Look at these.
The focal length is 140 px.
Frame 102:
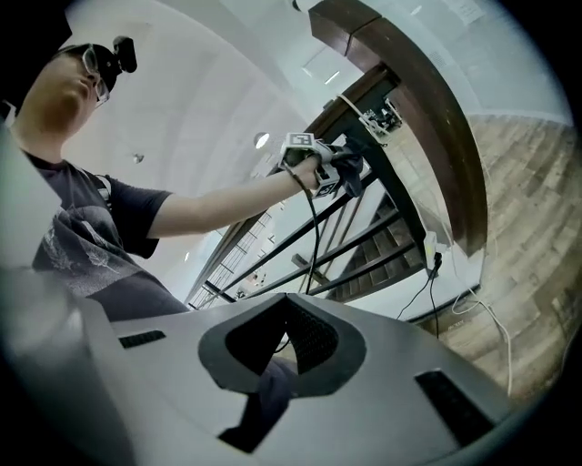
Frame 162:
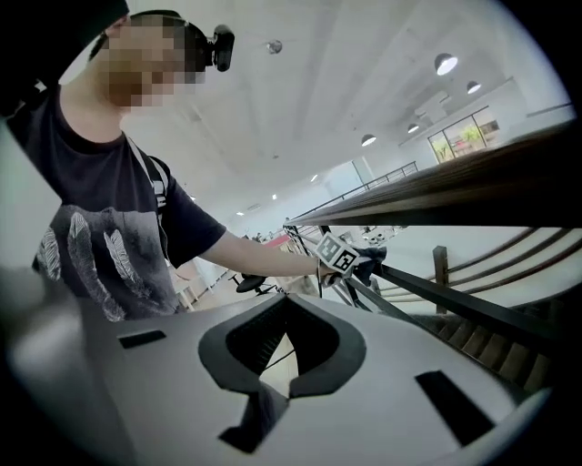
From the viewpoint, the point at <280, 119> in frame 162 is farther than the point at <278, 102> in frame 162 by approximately fifty-two centimetres.
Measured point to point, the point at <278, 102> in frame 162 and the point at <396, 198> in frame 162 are three hundred forty-eight centimetres apart.
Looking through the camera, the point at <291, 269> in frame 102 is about two hundred ninety-eight centimetres away.
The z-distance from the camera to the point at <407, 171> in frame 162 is five hundred thirteen centimetres.
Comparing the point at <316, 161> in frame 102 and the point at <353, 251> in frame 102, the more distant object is the point at <353, 251> in frame 102.
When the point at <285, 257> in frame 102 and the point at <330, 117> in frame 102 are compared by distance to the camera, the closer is the point at <330, 117> in frame 102.
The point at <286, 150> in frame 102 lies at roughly twenty-nine centimetres from the camera.
